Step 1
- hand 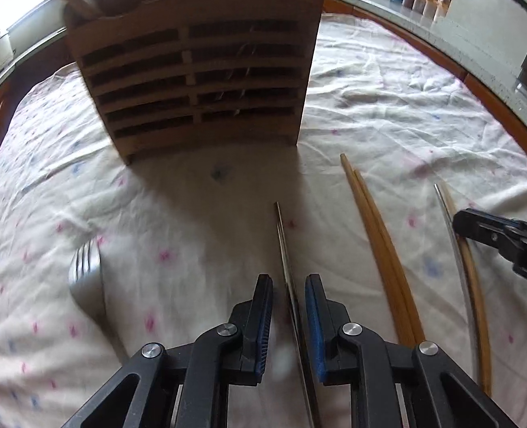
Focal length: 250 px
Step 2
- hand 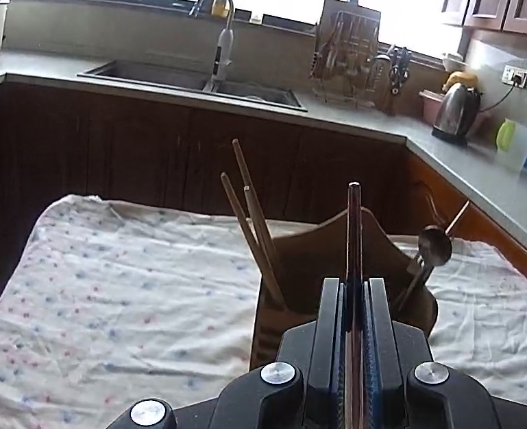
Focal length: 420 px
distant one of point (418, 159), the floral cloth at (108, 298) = Point (418, 159)
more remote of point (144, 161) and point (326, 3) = Point (326, 3)
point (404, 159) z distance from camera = 1.49 meters
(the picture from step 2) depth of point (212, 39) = 1.78 meters
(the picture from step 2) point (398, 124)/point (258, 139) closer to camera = Point (258, 139)
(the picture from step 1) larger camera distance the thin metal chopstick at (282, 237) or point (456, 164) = Point (456, 164)
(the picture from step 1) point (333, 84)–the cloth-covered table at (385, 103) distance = 0.07 meters
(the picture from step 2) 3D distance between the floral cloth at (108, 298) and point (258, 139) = 0.99 meters
